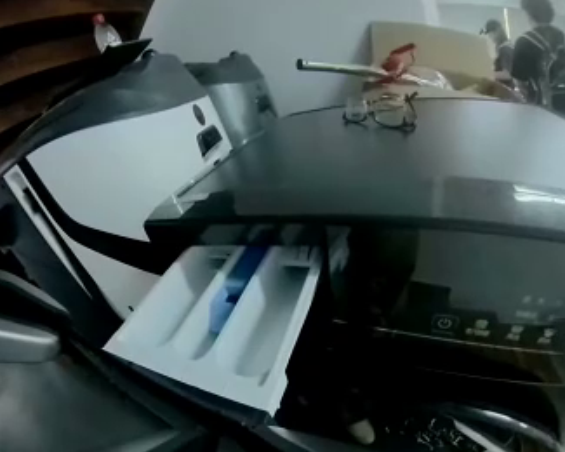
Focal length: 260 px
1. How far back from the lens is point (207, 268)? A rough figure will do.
0.23 m.
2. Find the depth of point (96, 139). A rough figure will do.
0.41 m.
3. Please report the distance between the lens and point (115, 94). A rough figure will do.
0.42 m.
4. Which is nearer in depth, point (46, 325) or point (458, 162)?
Point (46, 325).
